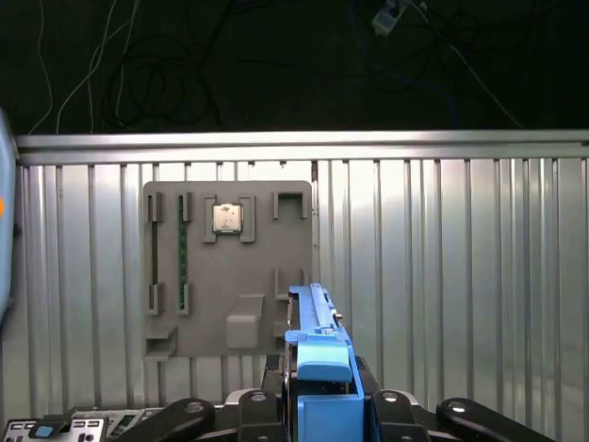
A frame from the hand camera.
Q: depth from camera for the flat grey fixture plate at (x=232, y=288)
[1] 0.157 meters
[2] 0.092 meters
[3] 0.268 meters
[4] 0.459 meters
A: 4
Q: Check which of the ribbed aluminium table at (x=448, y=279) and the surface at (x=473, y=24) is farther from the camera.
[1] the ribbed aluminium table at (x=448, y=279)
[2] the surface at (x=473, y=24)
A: 2
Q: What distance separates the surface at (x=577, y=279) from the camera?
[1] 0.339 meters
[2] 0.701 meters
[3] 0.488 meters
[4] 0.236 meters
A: 3
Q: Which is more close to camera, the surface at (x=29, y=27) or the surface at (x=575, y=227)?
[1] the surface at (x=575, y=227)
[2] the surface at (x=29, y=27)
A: 1
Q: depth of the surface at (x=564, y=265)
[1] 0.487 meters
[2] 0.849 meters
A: 1
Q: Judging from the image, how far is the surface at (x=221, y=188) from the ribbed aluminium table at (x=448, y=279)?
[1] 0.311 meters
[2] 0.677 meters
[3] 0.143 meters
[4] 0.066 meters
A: 1
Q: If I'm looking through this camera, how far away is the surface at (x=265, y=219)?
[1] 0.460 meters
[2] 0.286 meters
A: 1
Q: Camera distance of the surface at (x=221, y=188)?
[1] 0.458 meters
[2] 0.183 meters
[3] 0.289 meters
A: 1
